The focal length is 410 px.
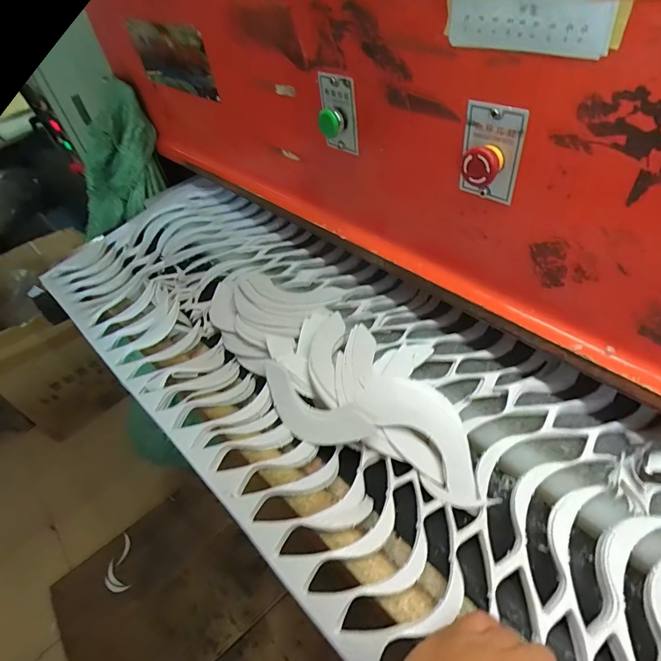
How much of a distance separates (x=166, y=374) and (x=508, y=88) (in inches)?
19.72

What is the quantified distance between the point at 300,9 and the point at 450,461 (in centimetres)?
53.4

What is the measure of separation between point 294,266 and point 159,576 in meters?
1.060

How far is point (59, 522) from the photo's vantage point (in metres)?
1.420

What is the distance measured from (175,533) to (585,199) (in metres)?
1.364

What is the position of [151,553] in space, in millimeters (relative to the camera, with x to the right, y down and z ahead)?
(-538, 672, 1241)

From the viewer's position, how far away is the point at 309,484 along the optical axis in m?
0.441

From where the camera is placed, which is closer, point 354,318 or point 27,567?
point 354,318

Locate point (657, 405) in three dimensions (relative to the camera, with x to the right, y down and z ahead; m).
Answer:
(0.319, 0.074, 0.403)

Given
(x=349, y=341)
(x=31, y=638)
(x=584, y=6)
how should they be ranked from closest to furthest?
(x=584, y=6), (x=349, y=341), (x=31, y=638)

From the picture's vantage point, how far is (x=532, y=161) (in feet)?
1.237

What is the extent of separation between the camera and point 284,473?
1.543 ft

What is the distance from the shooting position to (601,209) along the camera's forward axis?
1.175ft

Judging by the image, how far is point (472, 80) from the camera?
375mm

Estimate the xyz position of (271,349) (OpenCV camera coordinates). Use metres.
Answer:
(-0.080, 0.026, 0.562)

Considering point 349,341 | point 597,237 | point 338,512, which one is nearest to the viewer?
point 597,237

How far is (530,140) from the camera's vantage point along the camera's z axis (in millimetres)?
369

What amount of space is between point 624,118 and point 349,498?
41.3 cm

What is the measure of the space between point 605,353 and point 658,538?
177 millimetres

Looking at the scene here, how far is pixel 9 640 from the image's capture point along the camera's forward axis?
127.7 cm

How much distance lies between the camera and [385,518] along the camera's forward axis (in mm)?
418

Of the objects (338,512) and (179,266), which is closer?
(338,512)

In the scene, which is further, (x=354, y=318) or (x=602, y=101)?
(x=354, y=318)
